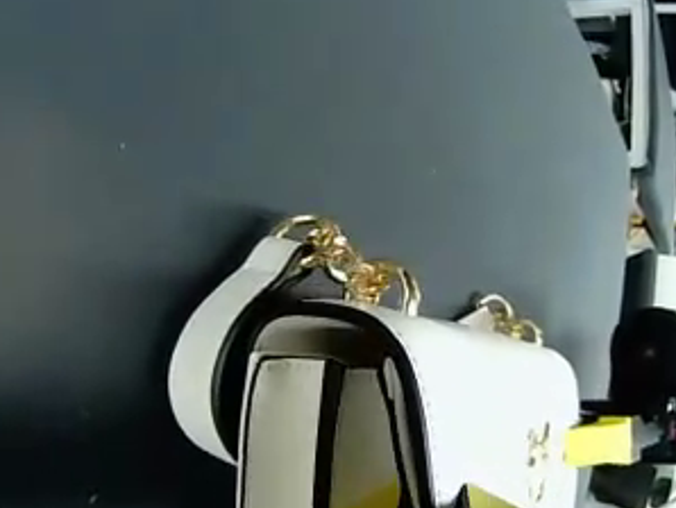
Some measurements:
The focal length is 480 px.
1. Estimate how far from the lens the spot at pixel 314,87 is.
16 cm
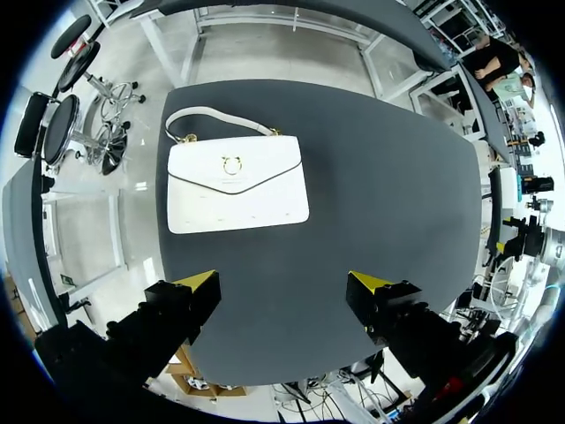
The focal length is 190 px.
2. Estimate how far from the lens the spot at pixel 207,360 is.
29 cm
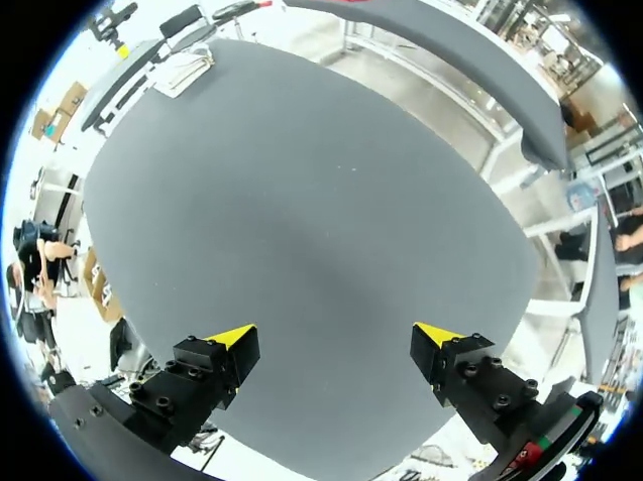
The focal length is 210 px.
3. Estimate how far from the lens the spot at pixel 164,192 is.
32 cm
